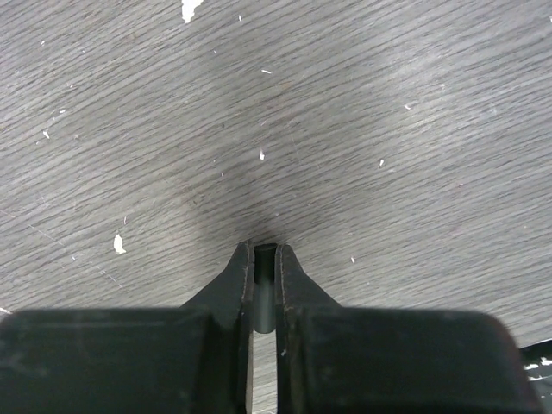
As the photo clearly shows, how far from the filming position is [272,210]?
0.148 meters

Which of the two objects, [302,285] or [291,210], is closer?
[302,285]

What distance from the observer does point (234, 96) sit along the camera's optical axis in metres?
0.136

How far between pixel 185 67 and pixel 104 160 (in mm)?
54

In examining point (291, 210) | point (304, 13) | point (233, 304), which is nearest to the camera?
point (233, 304)

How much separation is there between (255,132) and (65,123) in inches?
3.27

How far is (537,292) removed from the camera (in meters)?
0.149

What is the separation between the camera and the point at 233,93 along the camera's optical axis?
136mm

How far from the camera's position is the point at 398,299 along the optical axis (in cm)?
15.5

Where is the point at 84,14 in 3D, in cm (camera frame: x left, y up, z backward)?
(7.4, 7.8, -13.2)

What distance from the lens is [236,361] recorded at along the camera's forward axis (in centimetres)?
6.1

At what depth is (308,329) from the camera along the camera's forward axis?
0.129 feet

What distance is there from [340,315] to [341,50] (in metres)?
0.121

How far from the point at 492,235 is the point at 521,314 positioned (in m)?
0.042

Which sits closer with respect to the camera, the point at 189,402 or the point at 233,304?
the point at 189,402

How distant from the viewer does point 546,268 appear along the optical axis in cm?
14.6

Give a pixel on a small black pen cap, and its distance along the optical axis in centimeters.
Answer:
(265, 292), 14.4 centimeters

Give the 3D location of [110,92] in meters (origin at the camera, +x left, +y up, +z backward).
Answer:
(0.067, 0.049, -0.140)
